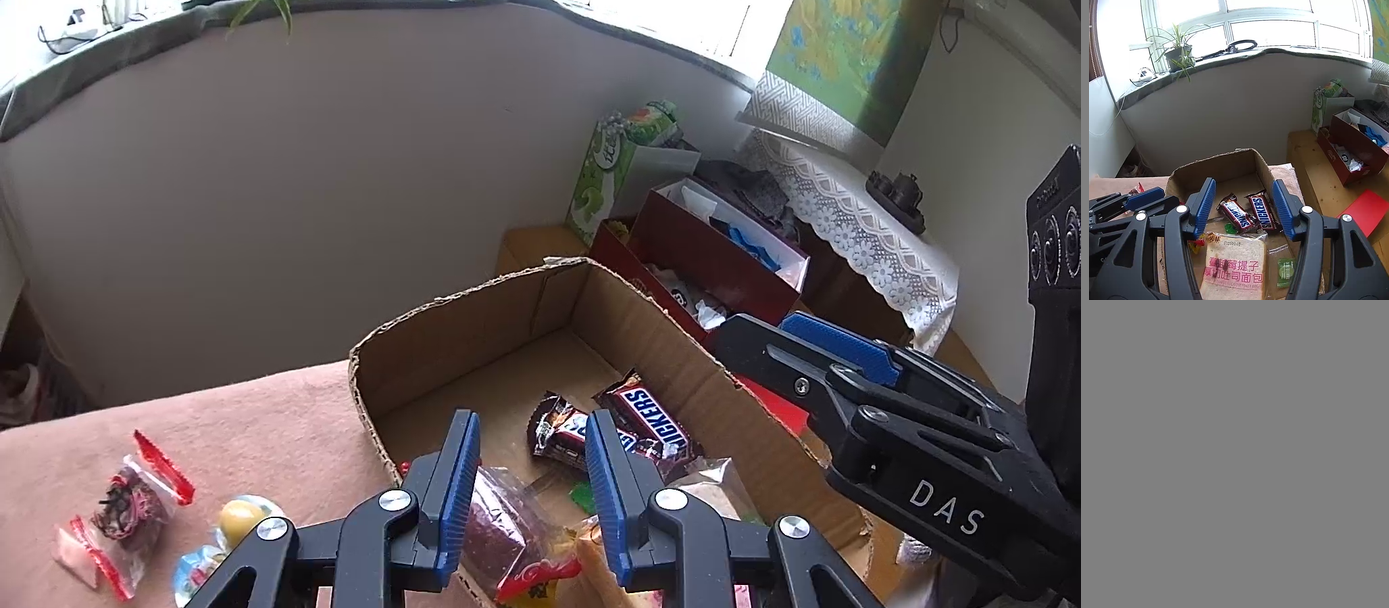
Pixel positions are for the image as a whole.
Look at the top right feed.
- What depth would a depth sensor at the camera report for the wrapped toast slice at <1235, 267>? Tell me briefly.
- About 12.4 cm.
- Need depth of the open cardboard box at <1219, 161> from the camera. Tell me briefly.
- Looks like 26.0 cm.
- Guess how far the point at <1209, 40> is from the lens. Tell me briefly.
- Roughly 101.2 cm from the viewpoint.
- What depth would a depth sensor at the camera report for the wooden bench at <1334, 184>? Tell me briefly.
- The wooden bench at <1334, 184> sits about 46.8 cm away.
